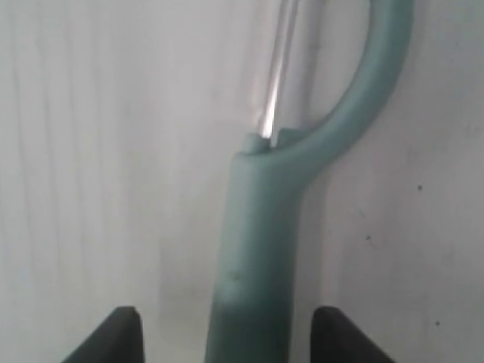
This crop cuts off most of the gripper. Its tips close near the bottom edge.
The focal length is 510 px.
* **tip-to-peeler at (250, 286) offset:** 0.5 cm to the right, 1.6 cm up and 0.3 cm forward
